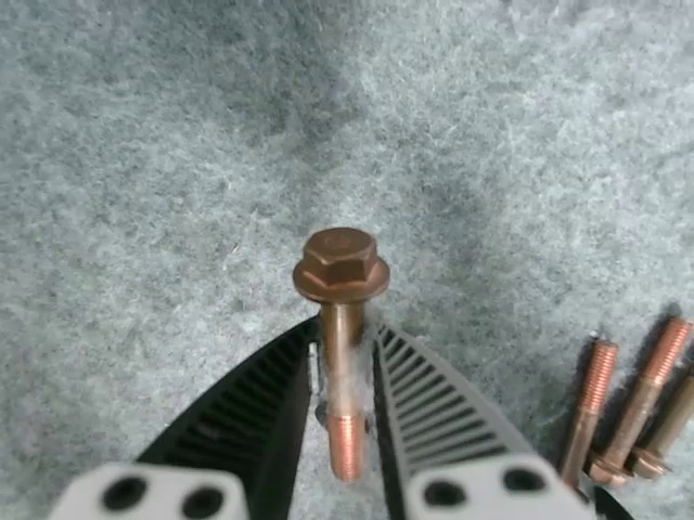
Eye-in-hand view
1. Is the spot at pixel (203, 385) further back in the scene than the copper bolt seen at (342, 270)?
yes
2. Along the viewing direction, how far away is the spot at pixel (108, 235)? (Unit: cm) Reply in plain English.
The z-distance from the camera to the spot at pixel (108, 235) is 16.7 centimeters.
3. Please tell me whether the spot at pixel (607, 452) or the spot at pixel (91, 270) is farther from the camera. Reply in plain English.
Of the spot at pixel (607, 452) and the spot at pixel (91, 270), the more distant from the viewpoint is the spot at pixel (607, 452).
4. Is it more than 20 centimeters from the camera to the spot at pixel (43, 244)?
no
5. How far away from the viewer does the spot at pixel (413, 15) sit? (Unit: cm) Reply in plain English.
In camera coordinates, the spot at pixel (413, 15) has a depth of 16.4 centimeters.
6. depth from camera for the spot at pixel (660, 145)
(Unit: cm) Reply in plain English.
Relative to the camera, the spot at pixel (660, 145) sits at a depth of 18.3 centimeters.
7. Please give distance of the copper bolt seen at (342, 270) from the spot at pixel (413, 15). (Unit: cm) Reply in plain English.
Measured point to point, the copper bolt seen at (342, 270) and the spot at pixel (413, 15) are 10.2 centimeters apart.
